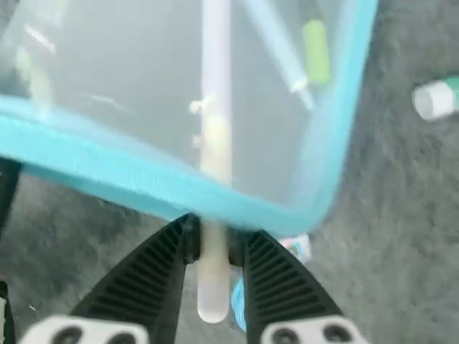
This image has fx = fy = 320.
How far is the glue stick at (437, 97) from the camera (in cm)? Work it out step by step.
True span ≈ 2.2 cm
Edge pixels: (433, 81), (443, 117)
Span in pixels = √((443 − 433)² + (117 − 81)²) = 37 px
Depth = focal length × true span / span in pixels = 320 × 2.2 / 37 = 19.0 cm
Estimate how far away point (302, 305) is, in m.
0.079
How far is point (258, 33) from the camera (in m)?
0.187
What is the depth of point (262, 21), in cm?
18.6
